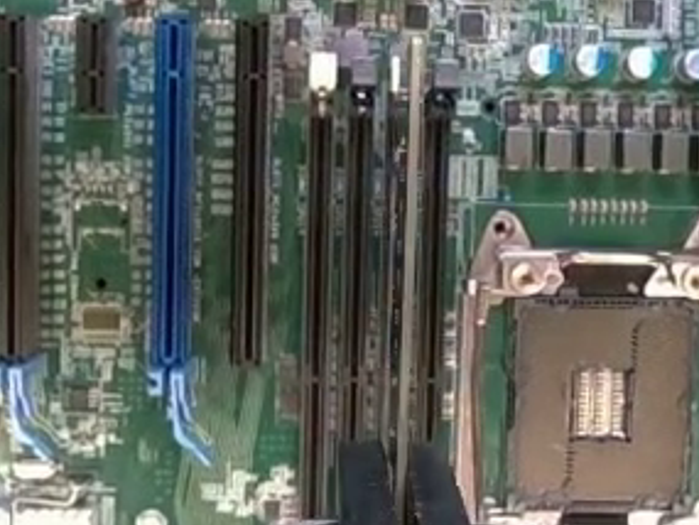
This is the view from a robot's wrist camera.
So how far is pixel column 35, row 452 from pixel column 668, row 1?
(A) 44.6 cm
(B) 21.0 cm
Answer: (B) 21.0 cm
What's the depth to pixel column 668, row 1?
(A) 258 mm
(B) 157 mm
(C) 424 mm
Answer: (A) 258 mm
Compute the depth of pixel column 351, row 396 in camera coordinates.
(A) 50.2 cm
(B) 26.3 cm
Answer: (B) 26.3 cm
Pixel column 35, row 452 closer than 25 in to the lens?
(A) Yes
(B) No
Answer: (A) Yes
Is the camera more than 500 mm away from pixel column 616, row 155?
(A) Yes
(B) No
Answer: (B) No
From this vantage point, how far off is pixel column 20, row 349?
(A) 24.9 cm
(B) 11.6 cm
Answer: (A) 24.9 cm
